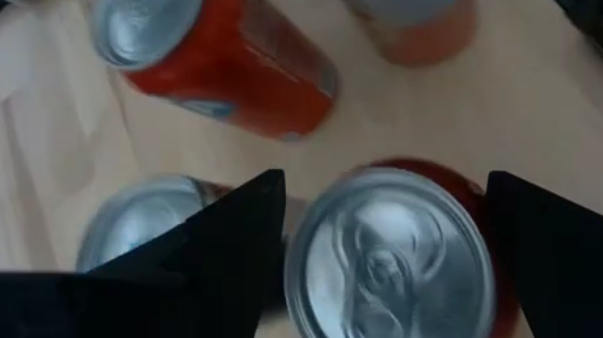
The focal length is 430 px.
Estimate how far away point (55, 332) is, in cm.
3.6
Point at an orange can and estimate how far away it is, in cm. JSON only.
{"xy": [198, 41], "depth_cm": 15.5}
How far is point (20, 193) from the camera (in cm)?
40.5
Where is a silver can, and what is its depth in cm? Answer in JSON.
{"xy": [391, 275], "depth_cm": 10.7}
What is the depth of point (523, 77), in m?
0.23
